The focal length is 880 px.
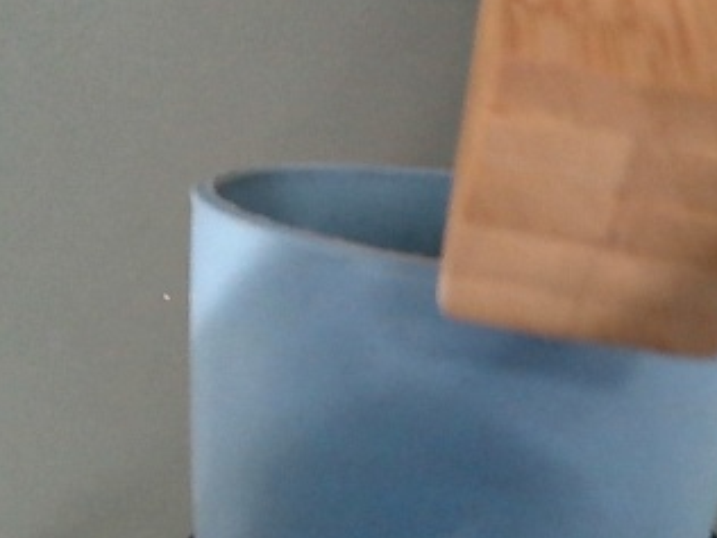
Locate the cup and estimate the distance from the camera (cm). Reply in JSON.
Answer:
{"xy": [448, 498], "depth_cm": 9.6}

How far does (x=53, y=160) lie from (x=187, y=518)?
1.074 ft

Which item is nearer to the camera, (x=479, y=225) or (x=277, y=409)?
(x=479, y=225)

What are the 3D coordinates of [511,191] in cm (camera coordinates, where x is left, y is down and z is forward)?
(-1.2, -0.6, 6.9)

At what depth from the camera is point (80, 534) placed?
0.749 m

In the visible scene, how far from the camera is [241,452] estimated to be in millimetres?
107

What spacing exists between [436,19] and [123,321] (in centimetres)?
29.0

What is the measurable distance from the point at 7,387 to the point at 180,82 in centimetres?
29.1

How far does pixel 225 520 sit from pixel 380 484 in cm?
2.6

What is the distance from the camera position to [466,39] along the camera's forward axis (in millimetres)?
418

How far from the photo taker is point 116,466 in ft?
2.239

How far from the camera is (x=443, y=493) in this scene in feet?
0.314

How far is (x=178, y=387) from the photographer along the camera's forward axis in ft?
2.016

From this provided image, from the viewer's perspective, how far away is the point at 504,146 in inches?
2.63

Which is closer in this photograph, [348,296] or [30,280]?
[348,296]

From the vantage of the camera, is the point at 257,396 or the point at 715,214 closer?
the point at 715,214

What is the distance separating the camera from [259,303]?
0.324 feet

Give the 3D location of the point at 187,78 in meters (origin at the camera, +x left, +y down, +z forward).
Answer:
(0.085, -0.097, 0.460)
